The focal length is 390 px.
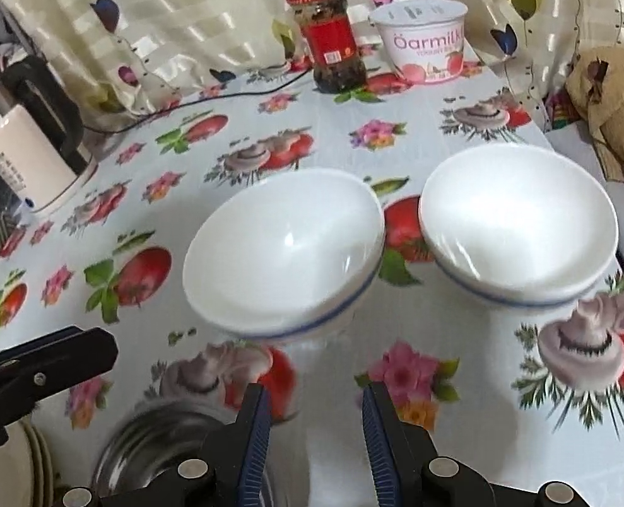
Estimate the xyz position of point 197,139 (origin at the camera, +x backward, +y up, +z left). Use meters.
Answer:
(-0.485, 0.153, 0.150)

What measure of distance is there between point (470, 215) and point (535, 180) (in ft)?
0.161

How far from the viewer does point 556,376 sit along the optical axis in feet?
0.573

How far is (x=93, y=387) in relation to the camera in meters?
0.266

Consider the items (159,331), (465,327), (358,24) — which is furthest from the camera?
(358,24)

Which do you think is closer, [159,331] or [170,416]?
[170,416]

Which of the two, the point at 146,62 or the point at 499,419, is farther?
the point at 146,62

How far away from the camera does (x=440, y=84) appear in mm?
409

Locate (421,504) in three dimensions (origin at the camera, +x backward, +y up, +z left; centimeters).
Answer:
(-6.4, -5.0, -2.3)

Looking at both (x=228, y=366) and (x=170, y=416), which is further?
(x=228, y=366)

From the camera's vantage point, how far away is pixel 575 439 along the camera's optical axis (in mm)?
149

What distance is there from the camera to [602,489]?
4.98 inches

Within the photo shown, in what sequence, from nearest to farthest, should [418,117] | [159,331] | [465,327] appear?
[465,327] → [159,331] → [418,117]

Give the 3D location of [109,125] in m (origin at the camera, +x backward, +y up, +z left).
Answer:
(-0.619, 0.243, 0.369)

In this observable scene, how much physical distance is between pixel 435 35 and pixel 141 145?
445 millimetres

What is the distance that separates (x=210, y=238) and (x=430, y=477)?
18.8 centimetres

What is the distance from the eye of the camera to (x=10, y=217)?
0.560 m

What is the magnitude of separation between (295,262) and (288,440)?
108 mm

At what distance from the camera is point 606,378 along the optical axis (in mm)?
162

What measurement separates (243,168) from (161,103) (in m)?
0.345

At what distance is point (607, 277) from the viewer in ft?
0.636

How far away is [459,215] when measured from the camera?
0.218m

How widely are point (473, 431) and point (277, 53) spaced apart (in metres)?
0.576
